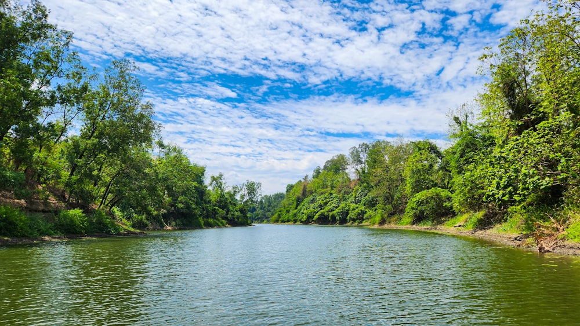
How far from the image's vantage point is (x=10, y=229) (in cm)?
3066

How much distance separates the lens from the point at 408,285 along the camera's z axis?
13805 millimetres

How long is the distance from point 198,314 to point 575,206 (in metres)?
25.9

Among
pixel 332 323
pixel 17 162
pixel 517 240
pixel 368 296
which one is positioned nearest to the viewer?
pixel 332 323

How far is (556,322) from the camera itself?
28.7 ft

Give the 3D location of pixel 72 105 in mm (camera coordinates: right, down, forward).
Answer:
(-26943, -7122, 39938)

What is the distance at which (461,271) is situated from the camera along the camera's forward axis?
53.5ft

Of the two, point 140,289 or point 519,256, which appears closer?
point 140,289

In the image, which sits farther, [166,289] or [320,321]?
[166,289]

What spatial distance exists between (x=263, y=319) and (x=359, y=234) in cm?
4041

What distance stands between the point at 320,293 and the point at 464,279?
22.3ft

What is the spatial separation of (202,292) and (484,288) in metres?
11.4

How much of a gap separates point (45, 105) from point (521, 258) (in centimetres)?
4458

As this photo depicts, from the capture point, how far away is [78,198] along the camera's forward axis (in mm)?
45125

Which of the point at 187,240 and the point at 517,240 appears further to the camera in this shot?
the point at 187,240

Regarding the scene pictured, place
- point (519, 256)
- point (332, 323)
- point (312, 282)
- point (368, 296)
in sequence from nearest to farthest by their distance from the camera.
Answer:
point (332, 323)
point (368, 296)
point (312, 282)
point (519, 256)

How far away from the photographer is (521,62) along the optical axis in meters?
28.9

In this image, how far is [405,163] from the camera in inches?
3135

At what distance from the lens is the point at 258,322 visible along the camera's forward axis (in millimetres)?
9461

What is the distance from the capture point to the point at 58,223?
3803cm

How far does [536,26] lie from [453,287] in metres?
22.4

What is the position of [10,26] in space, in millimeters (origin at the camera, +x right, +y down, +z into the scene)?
(-28438, -13910, 32719)

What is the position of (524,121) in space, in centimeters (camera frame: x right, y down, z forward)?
(2090, -373, 2875)
